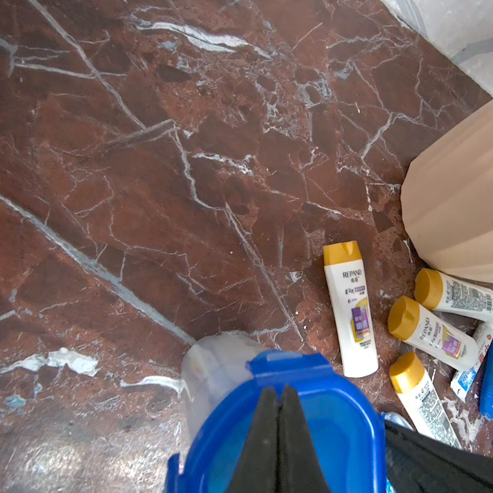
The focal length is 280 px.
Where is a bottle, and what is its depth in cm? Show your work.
Position in the image: (344, 269)
Edges: (334, 312), (369, 306)
Span in the image = sqrt((369 - 334)^2 + (312 - 306)^2) = 36 px
Actual span ≈ 3.5 cm
Depth = focal length * actual span / span in the image = 280 * 3.5 / 36 = 27.2 cm
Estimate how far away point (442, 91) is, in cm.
39.2
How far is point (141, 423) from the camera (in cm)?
20.8
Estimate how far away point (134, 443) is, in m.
0.20
